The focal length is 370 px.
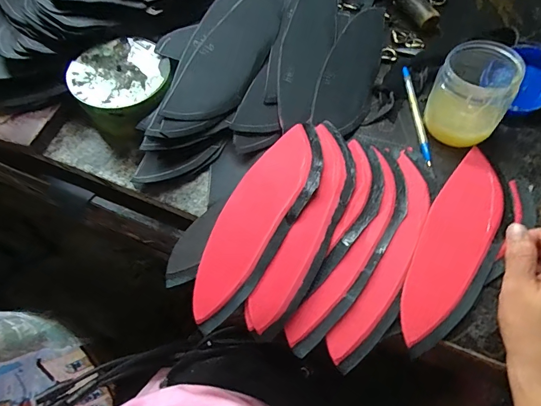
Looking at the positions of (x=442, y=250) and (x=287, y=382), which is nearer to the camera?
(x=442, y=250)

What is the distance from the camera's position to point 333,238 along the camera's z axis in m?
0.34

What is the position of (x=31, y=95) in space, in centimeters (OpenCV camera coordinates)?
(-26.8, -12.1, 41.6)

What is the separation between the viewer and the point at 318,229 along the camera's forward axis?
1.113 feet

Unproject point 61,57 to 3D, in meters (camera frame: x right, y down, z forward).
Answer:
(-0.222, -0.155, 0.392)

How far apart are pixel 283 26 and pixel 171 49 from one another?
0.454 ft

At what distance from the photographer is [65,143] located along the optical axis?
16.41 inches

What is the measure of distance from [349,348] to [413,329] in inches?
2.21

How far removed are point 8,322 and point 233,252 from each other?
31.5 centimetres

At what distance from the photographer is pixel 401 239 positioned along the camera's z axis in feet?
1.14

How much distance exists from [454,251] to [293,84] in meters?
0.24

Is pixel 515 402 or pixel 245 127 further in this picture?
pixel 245 127

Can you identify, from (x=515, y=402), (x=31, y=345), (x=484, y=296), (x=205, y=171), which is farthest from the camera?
(x=31, y=345)

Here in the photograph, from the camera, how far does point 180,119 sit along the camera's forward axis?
0.37 meters

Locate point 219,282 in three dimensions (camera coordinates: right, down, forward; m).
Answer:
(-0.045, 0.070, 0.329)

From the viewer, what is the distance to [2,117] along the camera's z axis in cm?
40.9

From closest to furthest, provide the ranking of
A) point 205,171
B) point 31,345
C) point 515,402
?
point 515,402 → point 205,171 → point 31,345

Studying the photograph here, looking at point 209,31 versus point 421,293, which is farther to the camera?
point 209,31

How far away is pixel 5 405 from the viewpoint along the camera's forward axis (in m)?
0.44

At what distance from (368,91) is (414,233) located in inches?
7.76

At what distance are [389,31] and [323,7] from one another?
106mm

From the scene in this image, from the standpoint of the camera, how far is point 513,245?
302 millimetres

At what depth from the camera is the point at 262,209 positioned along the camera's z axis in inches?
13.64
